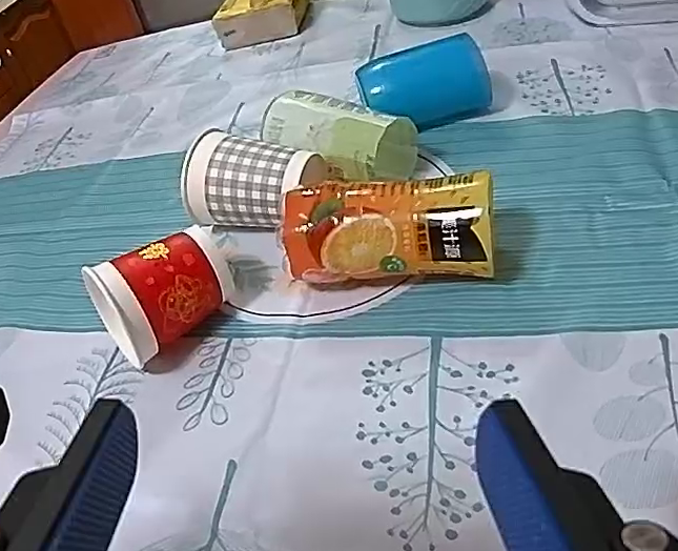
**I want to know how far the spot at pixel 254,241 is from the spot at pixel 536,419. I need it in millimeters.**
I get 243 mm.

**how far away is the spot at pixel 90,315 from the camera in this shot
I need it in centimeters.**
About 44.5 cm from the camera.

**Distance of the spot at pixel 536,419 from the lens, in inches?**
Somewhere near 12.1 in.

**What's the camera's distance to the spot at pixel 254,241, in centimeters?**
46.3 cm from the camera.

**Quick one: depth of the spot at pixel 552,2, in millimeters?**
About 668 mm.

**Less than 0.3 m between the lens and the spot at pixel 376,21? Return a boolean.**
false

